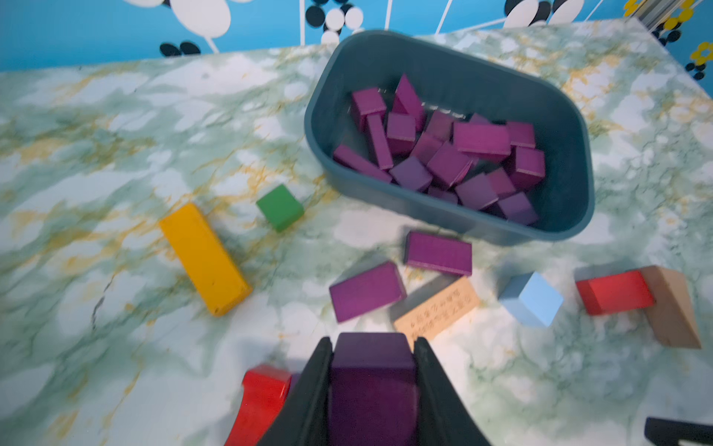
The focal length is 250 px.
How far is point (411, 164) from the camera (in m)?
0.235
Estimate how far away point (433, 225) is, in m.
0.241
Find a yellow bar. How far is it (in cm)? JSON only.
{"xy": [204, 258], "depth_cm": 19.9}
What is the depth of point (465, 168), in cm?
23.2
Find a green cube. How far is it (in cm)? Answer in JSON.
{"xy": [279, 206], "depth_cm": 22.3}
